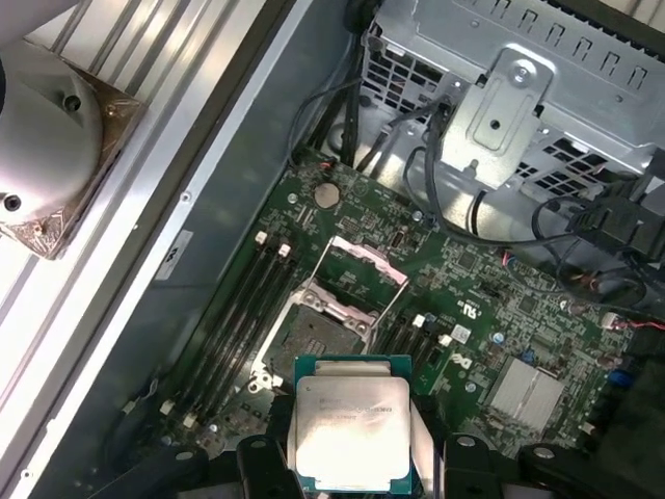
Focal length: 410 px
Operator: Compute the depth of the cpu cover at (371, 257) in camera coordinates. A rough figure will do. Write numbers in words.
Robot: three hundred twenty-six millimetres
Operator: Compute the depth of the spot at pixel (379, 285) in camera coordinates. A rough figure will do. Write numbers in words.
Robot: three hundred twenty-seven millimetres
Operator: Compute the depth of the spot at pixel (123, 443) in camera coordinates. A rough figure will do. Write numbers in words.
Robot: two hundred ninety-eight millimetres
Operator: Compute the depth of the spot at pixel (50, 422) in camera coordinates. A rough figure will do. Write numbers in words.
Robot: one hundred seventy-eight millimetres
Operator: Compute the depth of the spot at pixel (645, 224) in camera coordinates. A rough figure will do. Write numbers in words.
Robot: two hundred fifty-two millimetres
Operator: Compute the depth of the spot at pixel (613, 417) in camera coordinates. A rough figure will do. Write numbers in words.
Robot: two hundred ninety-four millimetres
